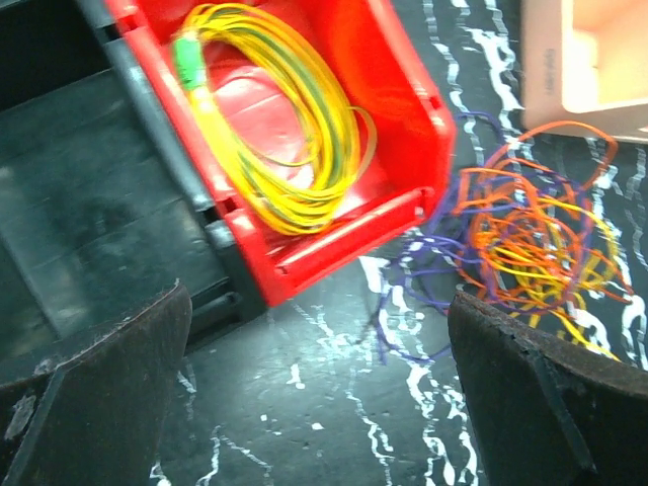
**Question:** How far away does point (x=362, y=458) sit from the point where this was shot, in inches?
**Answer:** 11.1 inches

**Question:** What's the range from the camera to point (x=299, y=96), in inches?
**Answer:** 11.0 inches

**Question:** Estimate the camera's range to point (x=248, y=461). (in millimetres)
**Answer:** 268 millimetres

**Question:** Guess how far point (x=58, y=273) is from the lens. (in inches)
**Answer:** 9.7 inches

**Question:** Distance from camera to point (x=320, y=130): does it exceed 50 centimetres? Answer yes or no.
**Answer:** No

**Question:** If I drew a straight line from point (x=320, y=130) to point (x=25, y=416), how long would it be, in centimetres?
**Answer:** 23.6 centimetres

